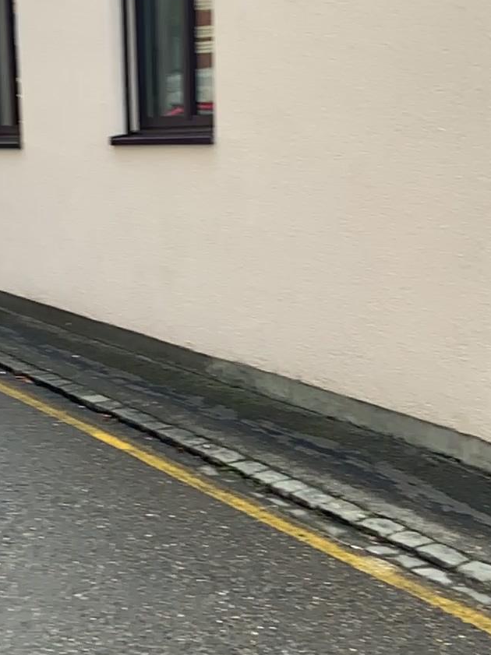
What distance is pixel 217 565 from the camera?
4304mm

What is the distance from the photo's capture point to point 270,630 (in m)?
3.79

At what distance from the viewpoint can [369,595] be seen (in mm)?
4113

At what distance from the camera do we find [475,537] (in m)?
4.64

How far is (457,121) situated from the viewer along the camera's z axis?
5.08 m
